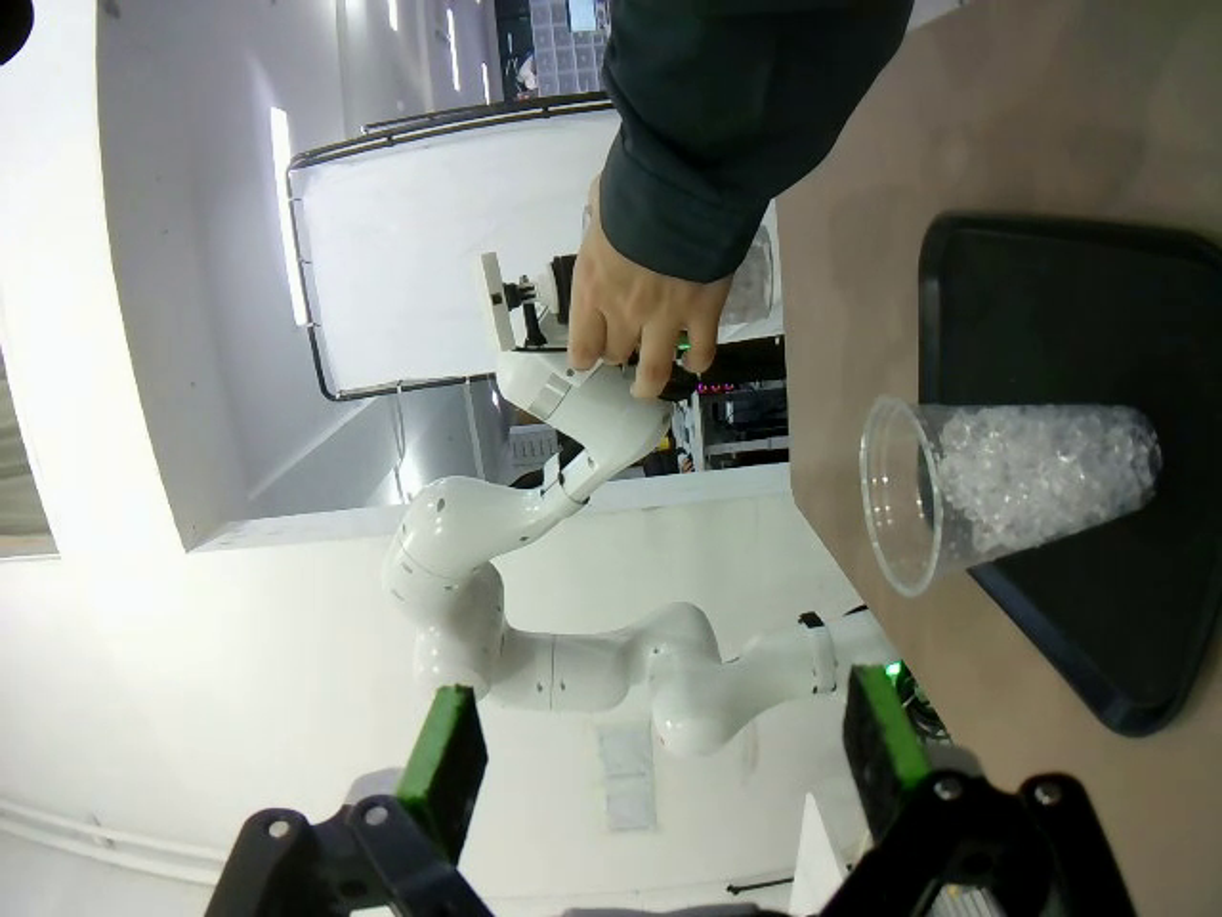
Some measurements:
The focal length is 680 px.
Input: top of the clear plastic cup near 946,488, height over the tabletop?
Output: 15.0 cm.
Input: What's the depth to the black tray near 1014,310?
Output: 38.5 cm.
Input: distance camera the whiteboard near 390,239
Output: 226.2 cm.
